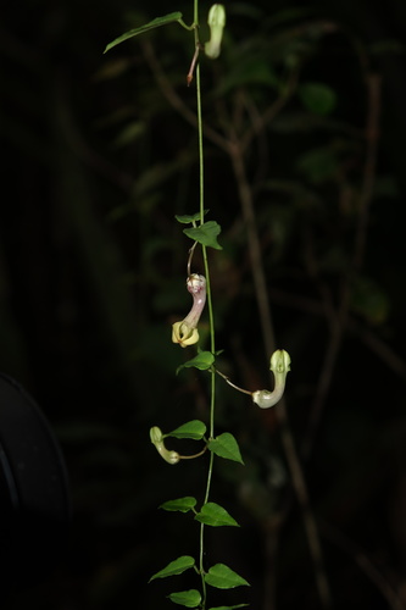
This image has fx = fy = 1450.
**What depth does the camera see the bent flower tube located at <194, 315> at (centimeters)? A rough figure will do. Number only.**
67

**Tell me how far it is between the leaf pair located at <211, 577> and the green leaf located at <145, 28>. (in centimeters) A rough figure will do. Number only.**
26

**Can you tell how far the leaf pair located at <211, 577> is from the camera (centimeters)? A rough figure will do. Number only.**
69

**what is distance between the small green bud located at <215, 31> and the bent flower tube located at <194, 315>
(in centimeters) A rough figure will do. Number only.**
15

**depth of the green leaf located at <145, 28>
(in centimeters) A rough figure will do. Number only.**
66

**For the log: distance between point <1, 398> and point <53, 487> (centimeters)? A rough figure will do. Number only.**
5

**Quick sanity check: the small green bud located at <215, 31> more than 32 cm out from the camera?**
Yes.

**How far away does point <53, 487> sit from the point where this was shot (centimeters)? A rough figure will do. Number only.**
66

